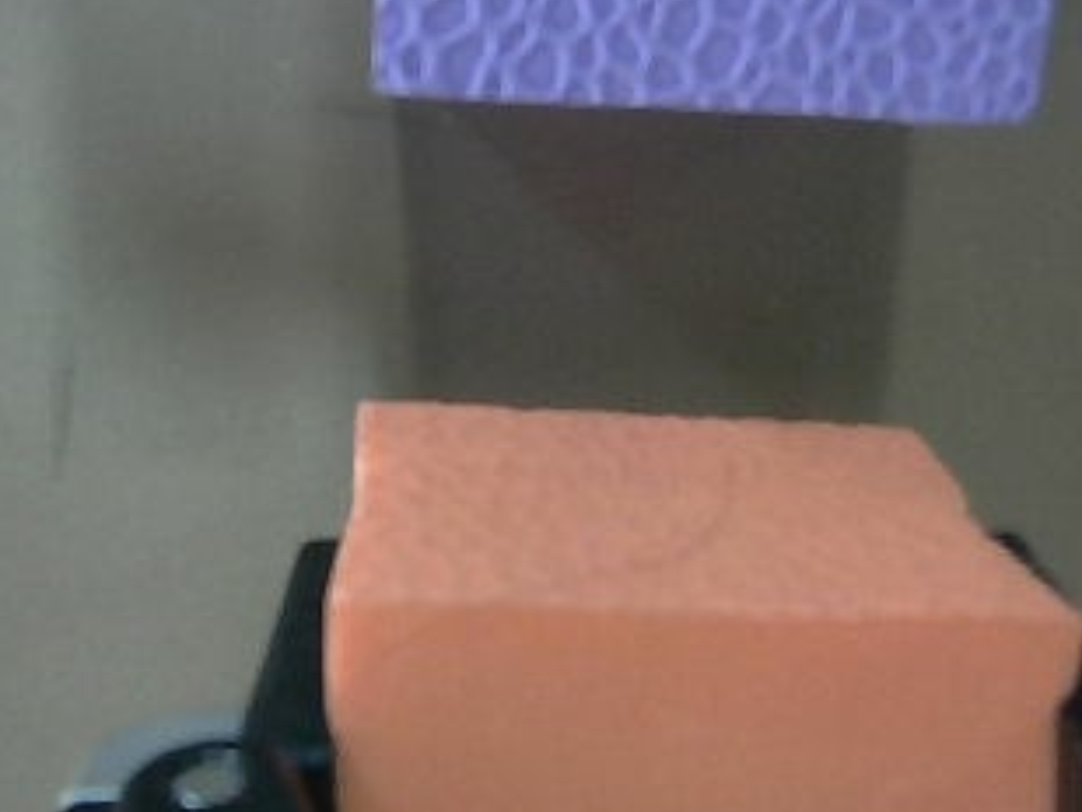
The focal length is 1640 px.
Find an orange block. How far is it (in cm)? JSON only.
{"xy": [698, 694], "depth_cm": 11.5}
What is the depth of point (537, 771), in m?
0.12
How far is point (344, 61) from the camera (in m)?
0.20
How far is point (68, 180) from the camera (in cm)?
19.7
